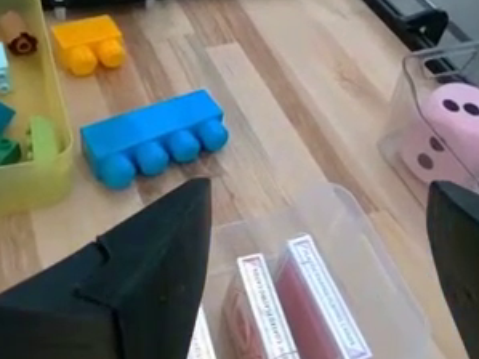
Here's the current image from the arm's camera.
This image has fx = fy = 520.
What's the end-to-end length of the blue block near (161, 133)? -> about 0.126 m
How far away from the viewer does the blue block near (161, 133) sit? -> about 0.468 m
